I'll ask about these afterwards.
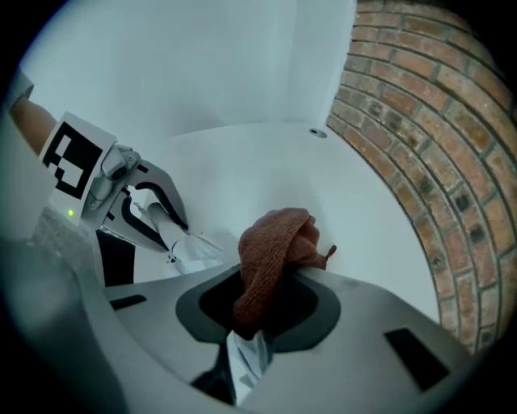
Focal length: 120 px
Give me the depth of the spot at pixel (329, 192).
24.2 cm, roughly.
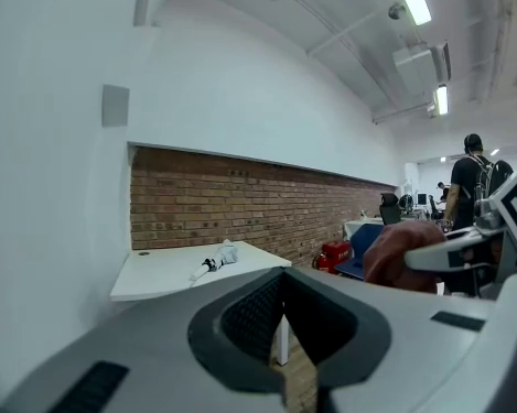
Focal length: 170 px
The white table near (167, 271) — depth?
It's about 76.4 cm away.
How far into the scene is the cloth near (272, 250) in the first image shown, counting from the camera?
Around 8.3 cm.
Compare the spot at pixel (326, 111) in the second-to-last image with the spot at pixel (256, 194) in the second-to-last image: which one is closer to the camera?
The spot at pixel (256, 194) in the second-to-last image, I think.
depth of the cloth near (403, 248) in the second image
17.4 cm.
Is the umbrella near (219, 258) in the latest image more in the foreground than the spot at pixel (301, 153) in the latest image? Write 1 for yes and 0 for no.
1
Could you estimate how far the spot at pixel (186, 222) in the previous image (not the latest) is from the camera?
Somewhere near 17.0 cm.
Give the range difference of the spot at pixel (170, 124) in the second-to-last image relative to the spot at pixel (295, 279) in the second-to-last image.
Close to 27.1 cm.
